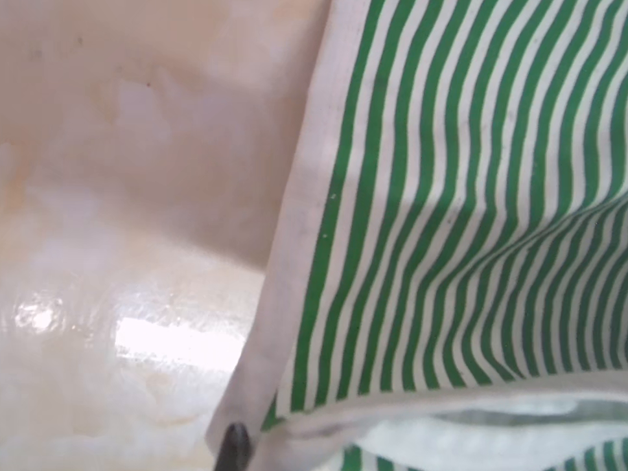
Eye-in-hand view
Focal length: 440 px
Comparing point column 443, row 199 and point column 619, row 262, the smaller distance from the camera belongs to point column 443, row 199.
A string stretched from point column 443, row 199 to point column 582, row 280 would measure 0.073 meters.
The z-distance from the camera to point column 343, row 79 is 0.144 meters.
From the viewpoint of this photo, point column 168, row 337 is 0.154 meters away.
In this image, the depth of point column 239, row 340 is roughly 0.162 meters.
